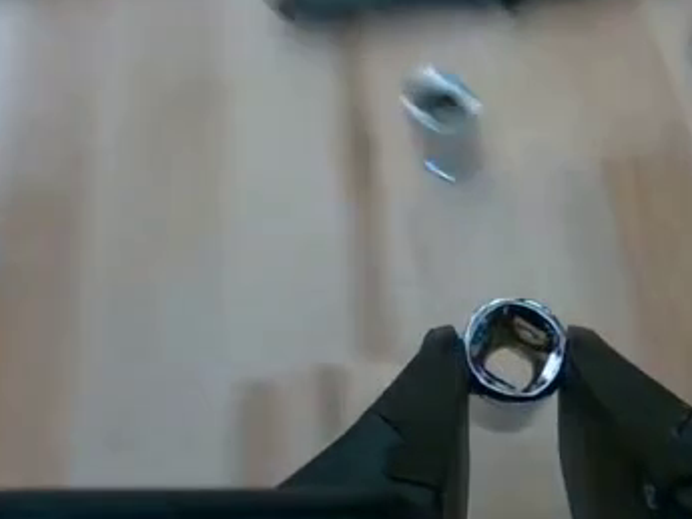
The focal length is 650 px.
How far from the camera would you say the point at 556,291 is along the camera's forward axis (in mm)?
164

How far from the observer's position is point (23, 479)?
7.05 inches

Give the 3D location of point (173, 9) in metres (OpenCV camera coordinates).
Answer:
(-0.059, -0.088, 0.238)

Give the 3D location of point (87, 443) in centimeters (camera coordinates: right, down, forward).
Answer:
(-6.4, 4.7, 17.9)

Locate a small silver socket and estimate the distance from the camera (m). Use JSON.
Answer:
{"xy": [512, 347], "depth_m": 0.098}

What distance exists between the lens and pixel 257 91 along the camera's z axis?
214 mm

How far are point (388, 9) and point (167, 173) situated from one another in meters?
0.087

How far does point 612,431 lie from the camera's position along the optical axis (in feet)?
0.223

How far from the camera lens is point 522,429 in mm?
152

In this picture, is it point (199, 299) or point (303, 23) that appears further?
point (303, 23)

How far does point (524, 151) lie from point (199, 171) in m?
0.098

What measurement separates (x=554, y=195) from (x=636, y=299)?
3.7 cm

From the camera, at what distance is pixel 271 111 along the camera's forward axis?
8.25 inches

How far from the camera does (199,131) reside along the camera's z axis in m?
0.213

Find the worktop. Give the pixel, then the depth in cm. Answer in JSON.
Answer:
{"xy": [115, 283], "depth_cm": 19.7}

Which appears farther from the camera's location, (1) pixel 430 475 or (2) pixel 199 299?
(2) pixel 199 299

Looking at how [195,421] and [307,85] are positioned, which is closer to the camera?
[195,421]

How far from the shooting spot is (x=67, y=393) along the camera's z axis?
0.610 feet

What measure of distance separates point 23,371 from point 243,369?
62mm
